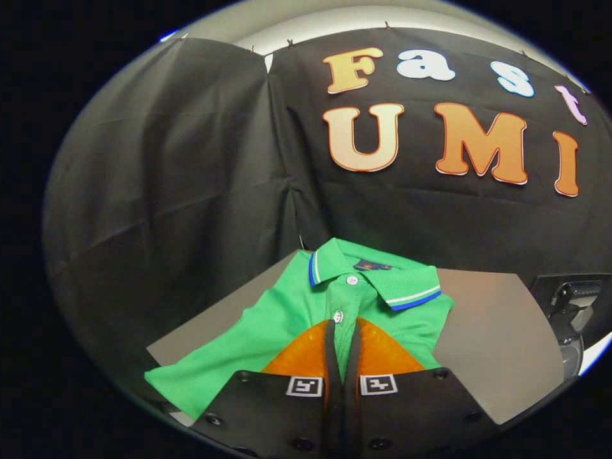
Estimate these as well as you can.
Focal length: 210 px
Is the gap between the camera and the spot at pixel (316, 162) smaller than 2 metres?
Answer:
yes
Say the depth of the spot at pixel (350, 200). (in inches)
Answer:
roughly 37.1 inches
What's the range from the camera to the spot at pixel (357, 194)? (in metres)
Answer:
roughly 0.913 metres
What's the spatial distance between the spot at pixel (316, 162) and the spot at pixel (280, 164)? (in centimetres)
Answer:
roughly 19.6 centimetres
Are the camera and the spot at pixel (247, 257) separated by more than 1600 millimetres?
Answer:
no
